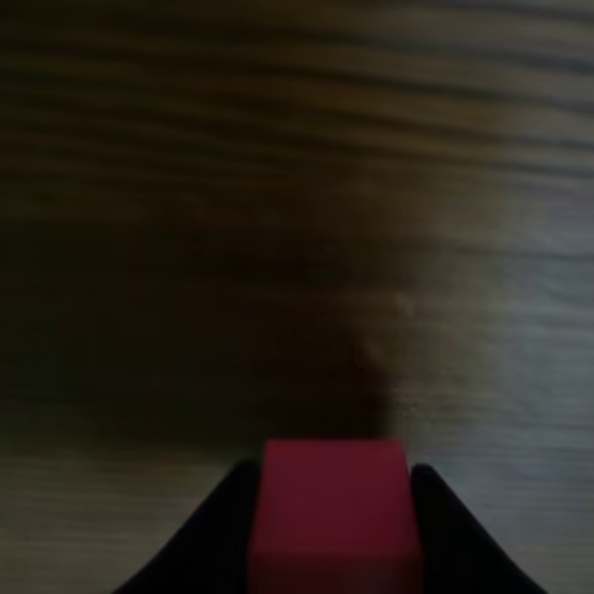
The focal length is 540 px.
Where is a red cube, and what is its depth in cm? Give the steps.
Pixel: (334, 530)
Edges: (256, 517), (414, 517)
Apparent size = 414 - 256 = 158 px
Actual size ~ 2.4 cm
Depth = focal length * actual size / apparent size = 540 * 2.4 / 158 = 8.2 cm
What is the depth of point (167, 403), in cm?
10.6
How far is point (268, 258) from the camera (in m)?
0.094
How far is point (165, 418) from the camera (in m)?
0.107
